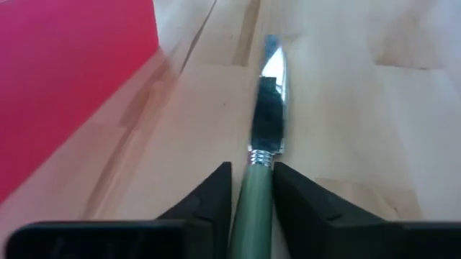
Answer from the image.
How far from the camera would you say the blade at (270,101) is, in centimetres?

The camera is 10.6 cm from the blade at (270,101).

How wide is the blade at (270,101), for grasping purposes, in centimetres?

Around 1.3 cm across.

